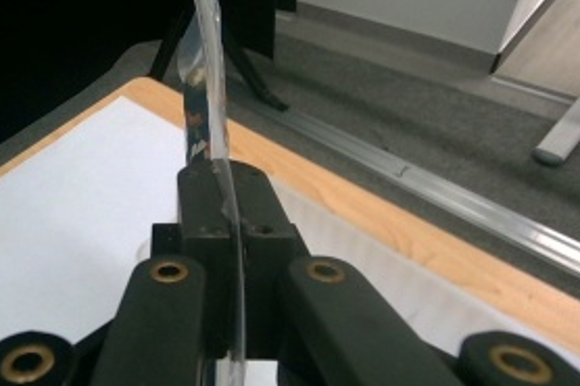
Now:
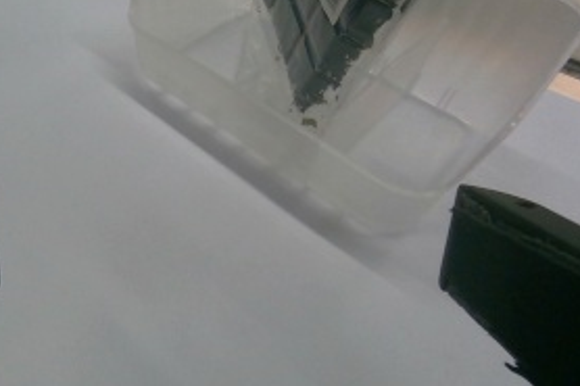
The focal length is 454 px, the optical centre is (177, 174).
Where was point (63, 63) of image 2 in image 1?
[95, 308]
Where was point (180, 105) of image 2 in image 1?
hidden
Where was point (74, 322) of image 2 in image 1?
out of view
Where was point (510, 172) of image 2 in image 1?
out of view
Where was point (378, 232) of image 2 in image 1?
out of view
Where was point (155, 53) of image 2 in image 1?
hidden
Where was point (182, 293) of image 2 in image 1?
out of view
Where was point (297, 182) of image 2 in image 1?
out of view
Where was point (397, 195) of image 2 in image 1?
out of view
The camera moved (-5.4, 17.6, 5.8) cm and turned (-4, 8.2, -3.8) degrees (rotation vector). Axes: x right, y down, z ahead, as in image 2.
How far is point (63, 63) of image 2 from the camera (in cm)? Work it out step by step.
Match in image 1: (95, 308)
Lens distortion: small
With the camera's turn undone = (95, 308) rotated by (4, -8.2, 3.8) degrees = (20, 271)
Disparity in y = 271 − 63 = 208 px
Pixels from centre = 271 − 174 = 97 px
Depth = (focal length × move down − pixels from centre × move ahead) ÷ disparity = (454 × 17.6 − 97 × 5.8) ÷ 208 = (7990.4 − 562.6) ÷ 208 = 7427.8 ÷ 208 = 35.7 cm
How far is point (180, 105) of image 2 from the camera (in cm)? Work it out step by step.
Match in image 1: hidden, so can't triangulate
Depth ≈ 32.5 cm
